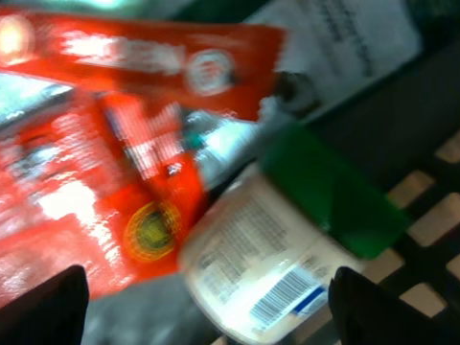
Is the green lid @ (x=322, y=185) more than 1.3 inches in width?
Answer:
No
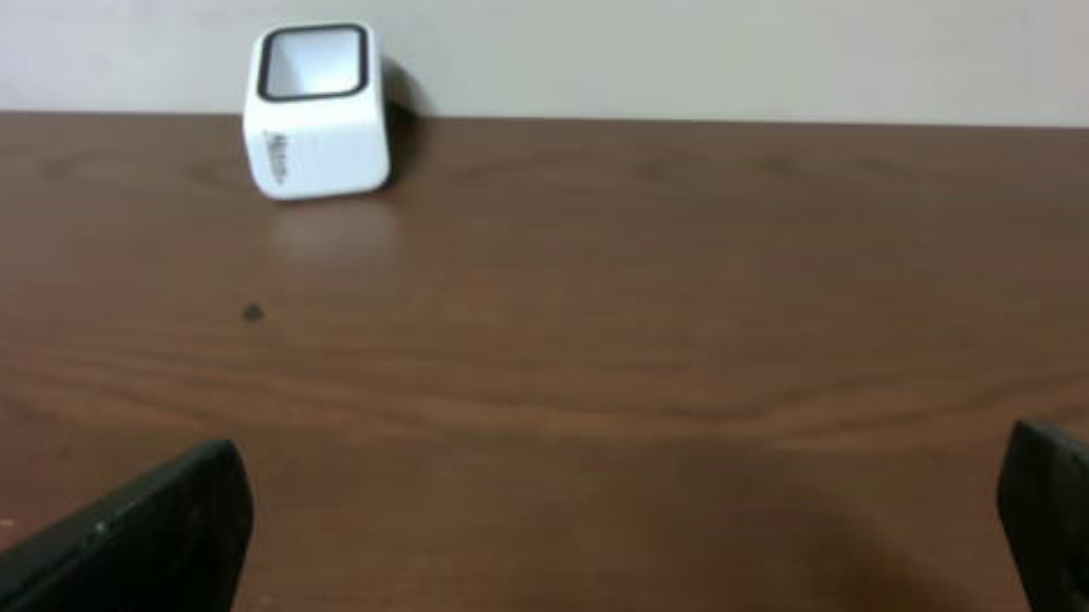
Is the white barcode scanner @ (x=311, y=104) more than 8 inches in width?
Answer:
No
